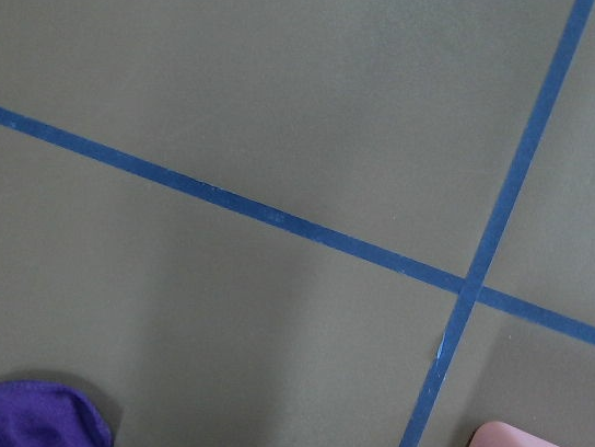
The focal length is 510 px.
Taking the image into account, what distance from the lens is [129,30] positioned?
30.0cm

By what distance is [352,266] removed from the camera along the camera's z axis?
0.29 meters

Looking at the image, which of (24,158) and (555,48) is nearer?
(555,48)

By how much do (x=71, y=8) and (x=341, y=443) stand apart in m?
0.30

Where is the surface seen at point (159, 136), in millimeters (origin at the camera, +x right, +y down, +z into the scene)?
(-82, -51, 301)

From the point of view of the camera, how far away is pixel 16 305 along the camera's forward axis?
31.0cm

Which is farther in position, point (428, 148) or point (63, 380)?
point (63, 380)

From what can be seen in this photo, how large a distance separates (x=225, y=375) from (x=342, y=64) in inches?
7.67

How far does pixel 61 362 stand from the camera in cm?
31.0

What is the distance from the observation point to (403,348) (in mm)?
294

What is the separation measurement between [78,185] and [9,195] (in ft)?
0.14

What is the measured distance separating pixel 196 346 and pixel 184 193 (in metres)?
0.09

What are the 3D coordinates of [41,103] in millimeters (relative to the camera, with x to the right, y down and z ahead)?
(-153, -71, 305)

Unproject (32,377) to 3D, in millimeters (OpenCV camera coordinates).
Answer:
(-164, 95, 312)

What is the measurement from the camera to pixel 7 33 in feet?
1.00

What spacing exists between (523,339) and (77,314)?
0.27m

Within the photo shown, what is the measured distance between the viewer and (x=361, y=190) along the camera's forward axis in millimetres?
293

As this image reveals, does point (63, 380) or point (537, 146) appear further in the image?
point (63, 380)

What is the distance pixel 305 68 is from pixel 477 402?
21.8 cm

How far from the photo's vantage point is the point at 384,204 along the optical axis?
292mm

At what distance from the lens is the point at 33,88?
30.5 cm
